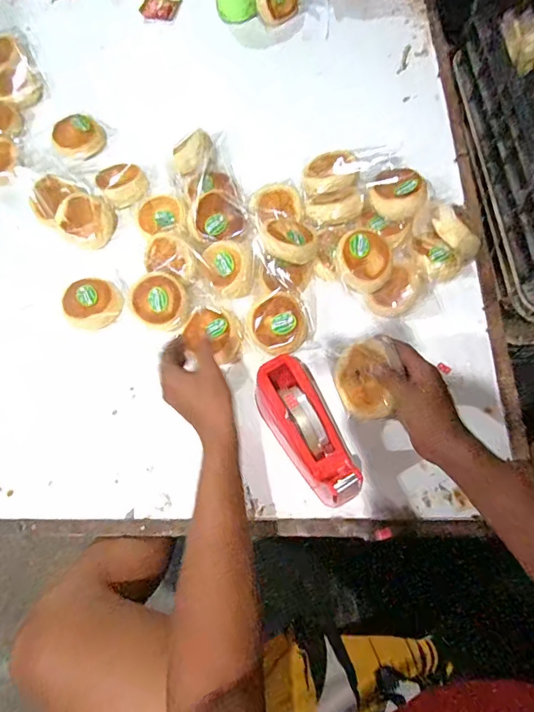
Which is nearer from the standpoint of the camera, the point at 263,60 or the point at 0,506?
the point at 0,506

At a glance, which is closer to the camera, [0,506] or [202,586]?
[202,586]

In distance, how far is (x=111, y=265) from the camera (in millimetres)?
772

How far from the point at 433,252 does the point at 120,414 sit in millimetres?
536

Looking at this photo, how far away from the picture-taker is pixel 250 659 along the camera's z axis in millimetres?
363

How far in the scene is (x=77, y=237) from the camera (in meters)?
0.763

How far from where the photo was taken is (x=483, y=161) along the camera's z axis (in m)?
0.812

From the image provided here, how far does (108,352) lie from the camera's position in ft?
2.341

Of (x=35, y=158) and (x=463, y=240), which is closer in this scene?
(x=463, y=240)

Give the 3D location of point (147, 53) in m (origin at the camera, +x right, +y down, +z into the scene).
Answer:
(-0.273, -0.692, 1.021)

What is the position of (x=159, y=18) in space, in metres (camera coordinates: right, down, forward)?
(-0.249, -0.779, 1.031)

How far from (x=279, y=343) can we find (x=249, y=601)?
13.84 inches

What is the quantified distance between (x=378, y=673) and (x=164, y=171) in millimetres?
819

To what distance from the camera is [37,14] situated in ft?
3.426

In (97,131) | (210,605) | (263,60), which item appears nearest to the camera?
(210,605)

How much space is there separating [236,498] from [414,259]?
46.2 centimetres

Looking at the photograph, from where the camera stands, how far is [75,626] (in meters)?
0.493

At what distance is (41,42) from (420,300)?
998mm

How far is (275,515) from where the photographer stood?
609mm

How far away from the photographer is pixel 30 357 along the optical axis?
73.4 centimetres

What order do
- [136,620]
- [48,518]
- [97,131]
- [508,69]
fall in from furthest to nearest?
[97,131]
[508,69]
[48,518]
[136,620]

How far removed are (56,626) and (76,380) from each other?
0.347 meters

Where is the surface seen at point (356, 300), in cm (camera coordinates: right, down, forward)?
(13.9, -8.5, 69.0)
